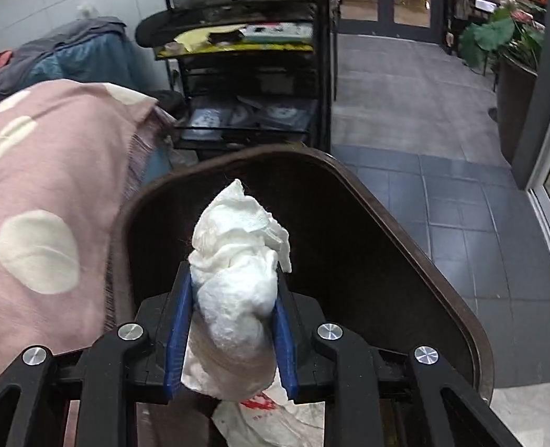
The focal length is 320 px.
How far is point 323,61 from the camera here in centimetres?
62.6

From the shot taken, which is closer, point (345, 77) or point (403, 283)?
point (403, 283)

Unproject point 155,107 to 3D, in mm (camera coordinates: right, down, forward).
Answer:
(-172, -168, 426)

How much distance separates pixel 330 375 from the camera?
0.07 m

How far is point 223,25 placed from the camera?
54.4cm

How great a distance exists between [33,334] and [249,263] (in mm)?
136

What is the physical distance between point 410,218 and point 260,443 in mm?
1044

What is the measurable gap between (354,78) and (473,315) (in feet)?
8.54

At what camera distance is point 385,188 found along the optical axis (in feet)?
4.22

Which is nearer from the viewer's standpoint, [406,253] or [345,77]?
[406,253]

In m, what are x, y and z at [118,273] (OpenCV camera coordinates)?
(-0.110, 0.038, 0.210)

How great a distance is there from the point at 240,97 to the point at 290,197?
0.52m

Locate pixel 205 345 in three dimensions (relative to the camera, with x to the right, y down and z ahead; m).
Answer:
(-0.023, 0.043, 0.106)

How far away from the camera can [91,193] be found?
0.820 feet

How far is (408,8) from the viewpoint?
3.11 meters

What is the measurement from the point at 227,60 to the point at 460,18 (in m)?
3.71

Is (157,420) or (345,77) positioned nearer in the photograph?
(157,420)

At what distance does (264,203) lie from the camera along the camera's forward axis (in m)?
0.34

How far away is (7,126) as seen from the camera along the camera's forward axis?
271mm

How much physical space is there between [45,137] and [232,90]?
56.4 centimetres

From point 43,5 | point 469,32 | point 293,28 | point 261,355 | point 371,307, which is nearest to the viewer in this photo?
point 261,355

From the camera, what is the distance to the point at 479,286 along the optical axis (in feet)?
2.94

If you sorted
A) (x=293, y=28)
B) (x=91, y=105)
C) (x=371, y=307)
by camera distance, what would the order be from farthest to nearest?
(x=293, y=28) → (x=91, y=105) → (x=371, y=307)
